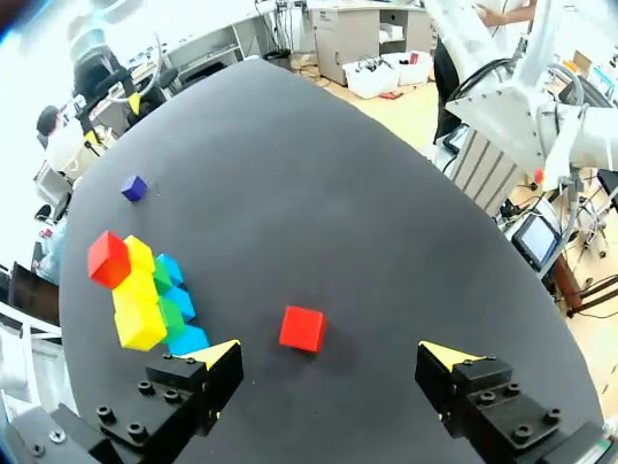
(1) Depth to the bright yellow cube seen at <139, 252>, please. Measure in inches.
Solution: Approximately 6.6 in.
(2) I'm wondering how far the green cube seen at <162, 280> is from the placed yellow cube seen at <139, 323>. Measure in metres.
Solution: My estimate is 0.065 m.
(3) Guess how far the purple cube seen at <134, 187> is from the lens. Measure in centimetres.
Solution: About 29.2 cm.
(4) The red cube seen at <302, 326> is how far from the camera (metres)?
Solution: Looks like 0.184 m.
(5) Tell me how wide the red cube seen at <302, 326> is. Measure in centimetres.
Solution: It measures about 3.3 cm.
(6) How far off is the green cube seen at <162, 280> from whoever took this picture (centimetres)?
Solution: About 19.0 cm.
